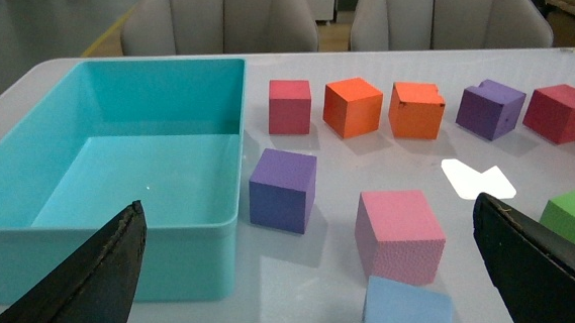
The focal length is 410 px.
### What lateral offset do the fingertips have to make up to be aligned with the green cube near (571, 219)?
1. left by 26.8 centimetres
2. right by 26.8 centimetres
2. right by 26.8 centimetres

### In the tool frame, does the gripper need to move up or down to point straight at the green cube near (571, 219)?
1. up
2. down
2. down

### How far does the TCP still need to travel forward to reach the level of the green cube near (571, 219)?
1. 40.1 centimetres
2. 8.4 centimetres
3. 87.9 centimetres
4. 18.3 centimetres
4. 18.3 centimetres

